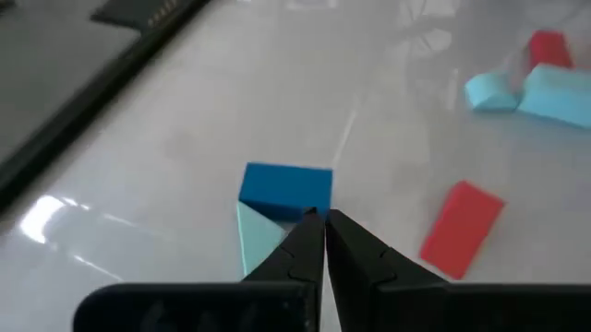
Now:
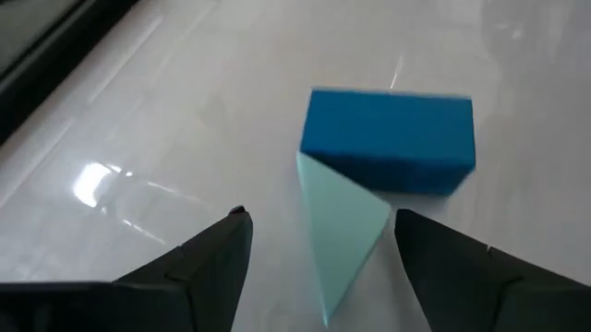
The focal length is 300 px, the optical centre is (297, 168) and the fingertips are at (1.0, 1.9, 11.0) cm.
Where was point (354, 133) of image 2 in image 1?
[269, 189]
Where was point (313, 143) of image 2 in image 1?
[246, 195]
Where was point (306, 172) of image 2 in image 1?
[241, 212]
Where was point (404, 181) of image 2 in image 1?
[294, 218]
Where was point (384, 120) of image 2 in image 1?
[286, 182]
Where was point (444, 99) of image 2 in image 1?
[318, 169]
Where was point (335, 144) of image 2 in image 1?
[259, 196]
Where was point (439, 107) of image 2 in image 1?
[315, 175]
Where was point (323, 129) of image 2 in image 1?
[253, 187]
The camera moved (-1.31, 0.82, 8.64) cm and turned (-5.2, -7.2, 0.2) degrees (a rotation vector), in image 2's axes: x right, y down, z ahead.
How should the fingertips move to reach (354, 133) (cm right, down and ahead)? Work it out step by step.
Same point in image 1: (269, 189)
Lens distortion: small
Without the rotation = (269, 189) rotated by (5.2, 7.2, -0.2) degrees = (307, 162)
Shift in x = 307 - 354 = -47 px
Pixels from centre = 307 - 297 = 10 px
Depth = (focal length * move right - pixels from centre * move ahead) / shift = (300 * (-1.31) - 10 * 8.64) / (-47) = (-393 - 86.4) / (-47) = -479.4 / (-47) = 10.2 cm
Right of the camera = (x - centre x) * depth / focal length = (354 - 297) * 10.2 / 300 = 1.9 cm
Down from the camera = (y - centre y) * depth / focal length = (133 - 168) * 10.2 / 300 = -1.2 cm
Offset = (right, down, depth) - fingertips = (1.9, -1.2, 10.2) - (1.0, 1.9, 11.0) = (0.9, -3.1, -0.8) cm
If I closed now, would that point be between the fingertips? no
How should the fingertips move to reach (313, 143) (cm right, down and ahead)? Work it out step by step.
Same point in image 1: (246, 195)
Lens distortion: small
Without the rotation = (246, 195) rotated by (5.2, 7.2, -0.2) degrees = (284, 168)
Shift in x = 284 - 313 = -29 px
Pixels from centre = 284 - 297 = -13 px
Depth = (focal length * move right - pixels from centre * move ahead) / shift = (300 * (-1.31) - (-13) * 8.64) / (-29) = (-393 - (-112.32)) / (-29) = -280.68 / (-29) = 9.7 cm
Right of the camera = (x - centre x) * depth / focal length = (313 - 297) * 9.7 / 300 = 0.5 cm
Down from the camera = (y - centre y) * depth / focal length = (143 - 168) * 9.7 / 300 = -0.8 cm
Offset = (right, down, depth) - fingertips = (0.5, -0.8, 9.7) - (1.0, 1.9, 11.0) = (-0.5, -2.7, -1.3) cm
If I closed now, would that point be between the fingertips? no
